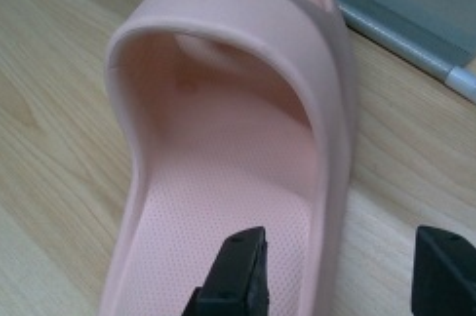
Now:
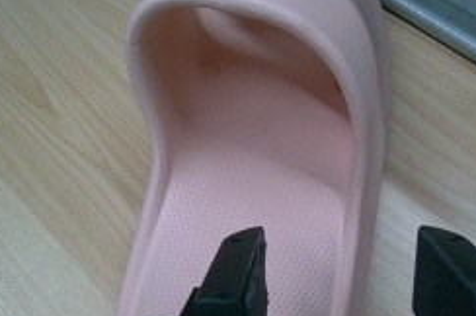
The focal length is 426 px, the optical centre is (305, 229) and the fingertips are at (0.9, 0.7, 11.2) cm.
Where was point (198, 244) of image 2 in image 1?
[174, 250]
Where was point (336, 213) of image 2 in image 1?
[303, 219]
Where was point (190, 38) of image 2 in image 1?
[167, 59]
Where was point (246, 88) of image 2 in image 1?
[221, 105]
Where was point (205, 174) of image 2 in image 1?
[182, 185]
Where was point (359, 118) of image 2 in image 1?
[321, 131]
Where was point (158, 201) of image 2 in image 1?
[137, 211]
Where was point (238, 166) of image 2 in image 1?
[213, 177]
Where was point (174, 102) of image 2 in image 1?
[153, 119]
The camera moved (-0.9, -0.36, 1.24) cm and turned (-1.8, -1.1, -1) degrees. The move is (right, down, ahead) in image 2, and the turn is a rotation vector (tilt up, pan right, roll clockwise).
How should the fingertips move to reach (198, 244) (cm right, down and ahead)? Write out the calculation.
Same point in image 1: (174, 250)
Lens distortion: small
Without the rotation = (174, 250) rotated by (1.8, 1.1, 1) degrees = (183, 234)
Disparity in x = 183 - 198 = -15 px
Pixels from centre = 183 - 305 = -122 px
Depth = (focal length * move right - pixels from centre * move ahead) / disparity = (426 * (-0.9) - (-122) * 1.24) / (-15) = (-383.4 - (-151.28)) / (-15) = -232.12 / (-15) = 15.5 cm
Right of the camera = (x - centre x) * depth / focal length = (198 - 305) * 15.5 / 426 = -3.9 cm
Down from the camera = (y - centre y) * depth / focal length = (244 - 229) * 15.5 / 426 = 0.5 cm
Offset = (right, down, depth) - fingertips = (-3.9, 0.5, 15.5) - (0.9, 0.7, 11.2) = (-4.8, -0.2, 4.3) cm
Between the fingers? no
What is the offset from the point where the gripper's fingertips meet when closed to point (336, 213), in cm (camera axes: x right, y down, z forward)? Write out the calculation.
Same point in image 1: (303, 219)
Lens distortion: small
Without the rotation = (303, 219) rotated by (1.8, 1.1, 1) degrees = (311, 206)
Disparity in x = 311 - 336 = -25 px
Pixels from centre = 311 - 305 = 6 px
Depth = (focal length * move right - pixels from centre * move ahead) / disparity = (426 * (-0.9) - 6 * 1.24) / (-25) = (-383.4 - 7.44) / (-25) = -390.84 / (-25) = 15.6 cm
Right of the camera = (x - centre x) * depth / focal length = (336 - 305) * 15.6 / 426 = 1.1 cm
Down from the camera = (y - centre y) * depth / focal length = (213 - 229) * 15.6 / 426 = -0.6 cm
Offset = (right, down, depth) - fingertips = (1.1, -0.6, 15.6) - (0.9, 0.7, 11.2) = (0.2, -1.3, 4.4) cm
Between the fingers? no
